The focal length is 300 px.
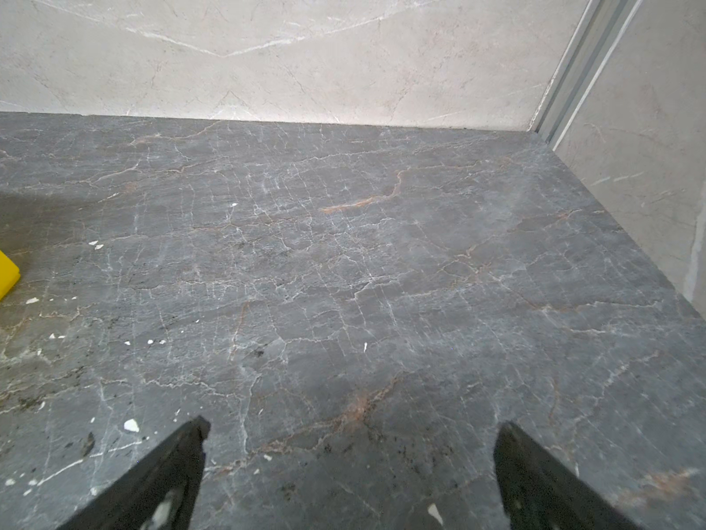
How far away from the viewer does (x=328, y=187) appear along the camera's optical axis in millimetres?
301

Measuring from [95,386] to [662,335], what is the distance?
37.3 cm

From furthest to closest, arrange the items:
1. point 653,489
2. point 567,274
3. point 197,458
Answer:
point 567,274, point 653,489, point 197,458

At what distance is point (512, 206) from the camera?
29.7 cm

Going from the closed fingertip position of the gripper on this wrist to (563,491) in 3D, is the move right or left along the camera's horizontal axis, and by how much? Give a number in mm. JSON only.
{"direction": "right", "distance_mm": 46}

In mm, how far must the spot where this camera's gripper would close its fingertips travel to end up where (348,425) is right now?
78

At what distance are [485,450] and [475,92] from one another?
39.9 cm

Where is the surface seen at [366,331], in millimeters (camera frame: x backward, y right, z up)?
(-201, 9, -42)

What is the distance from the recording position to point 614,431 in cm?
16.9

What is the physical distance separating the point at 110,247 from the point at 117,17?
27.3 cm

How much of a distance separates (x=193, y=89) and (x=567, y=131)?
502 mm

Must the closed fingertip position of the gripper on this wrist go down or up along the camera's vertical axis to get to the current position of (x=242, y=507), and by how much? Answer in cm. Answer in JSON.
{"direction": "down", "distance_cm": 5.7}

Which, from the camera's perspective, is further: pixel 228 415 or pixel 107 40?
pixel 107 40

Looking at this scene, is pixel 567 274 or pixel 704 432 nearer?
pixel 704 432

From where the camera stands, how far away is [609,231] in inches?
11.07

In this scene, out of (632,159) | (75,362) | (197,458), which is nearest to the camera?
(197,458)

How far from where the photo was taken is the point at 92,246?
0.777 ft

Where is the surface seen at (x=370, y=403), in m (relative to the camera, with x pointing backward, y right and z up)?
(-0.172, 0.010, -0.075)

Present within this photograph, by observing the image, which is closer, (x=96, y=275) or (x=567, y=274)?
(x=96, y=275)

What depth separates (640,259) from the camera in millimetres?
259

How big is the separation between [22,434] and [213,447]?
3.88 inches

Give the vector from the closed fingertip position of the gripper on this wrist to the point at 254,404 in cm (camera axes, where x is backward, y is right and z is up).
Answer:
(-7.5, -5.6, -2.4)

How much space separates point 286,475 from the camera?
0.149m

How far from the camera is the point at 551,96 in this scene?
15.57 inches

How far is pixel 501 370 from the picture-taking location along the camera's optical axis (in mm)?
188

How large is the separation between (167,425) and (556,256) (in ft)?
1.000

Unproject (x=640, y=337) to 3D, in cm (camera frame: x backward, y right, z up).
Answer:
(-20.9, 20.5, -4.8)
